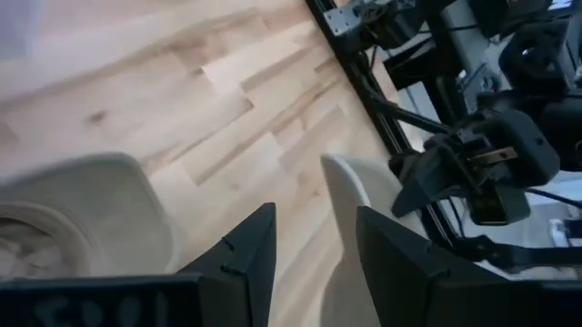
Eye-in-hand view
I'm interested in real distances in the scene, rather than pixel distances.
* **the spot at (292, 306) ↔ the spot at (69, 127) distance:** 364 mm.
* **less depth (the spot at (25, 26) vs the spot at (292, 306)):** The spot at (25, 26).
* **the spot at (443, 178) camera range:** 285 mm.
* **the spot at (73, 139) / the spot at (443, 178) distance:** 376 mm.
